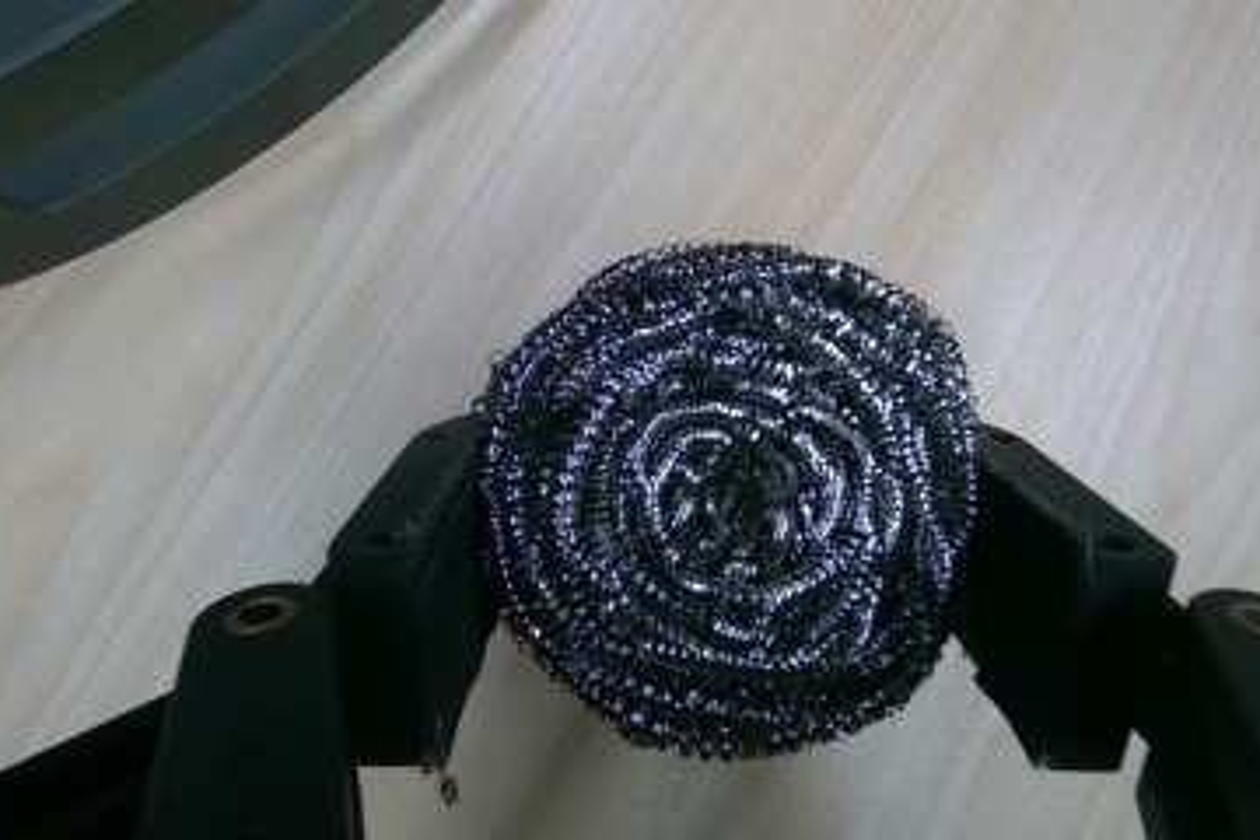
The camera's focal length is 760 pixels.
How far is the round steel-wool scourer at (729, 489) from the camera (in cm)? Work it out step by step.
Physical size ≈ 5.5 cm
Endpoints: (729, 246), (729, 757)
Size in pixels = 757 − 246 = 511 px
Distance from the camera = focal length × physical size ÷ size in pixels = 760 × 5.5 ÷ 511 = 8.2 cm
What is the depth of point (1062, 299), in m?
0.142
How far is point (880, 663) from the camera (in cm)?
8.0
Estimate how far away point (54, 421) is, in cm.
13.6
